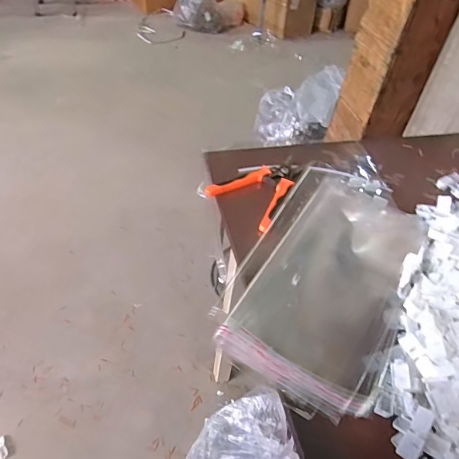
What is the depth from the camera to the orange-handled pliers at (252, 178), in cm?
67.3
